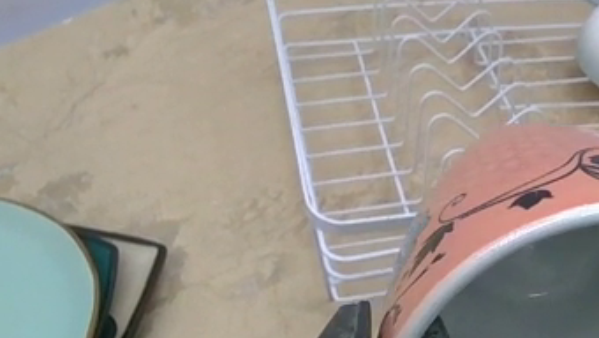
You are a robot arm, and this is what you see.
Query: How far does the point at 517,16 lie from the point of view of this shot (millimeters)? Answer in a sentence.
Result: Along the camera's viewing axis, the point at 517,16 is 748 millimeters out.
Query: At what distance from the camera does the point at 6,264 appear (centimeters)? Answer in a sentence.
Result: The range from the camera to the point at 6,264 is 49.1 centimeters.
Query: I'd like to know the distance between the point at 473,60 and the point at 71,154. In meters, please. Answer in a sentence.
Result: The point at 473,60 and the point at 71,154 are 0.351 meters apart.
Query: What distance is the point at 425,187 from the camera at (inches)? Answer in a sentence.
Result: The point at 425,187 appears at a camera distance of 22.8 inches.
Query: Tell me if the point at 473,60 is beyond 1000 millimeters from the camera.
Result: No.
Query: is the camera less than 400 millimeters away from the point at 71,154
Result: No.
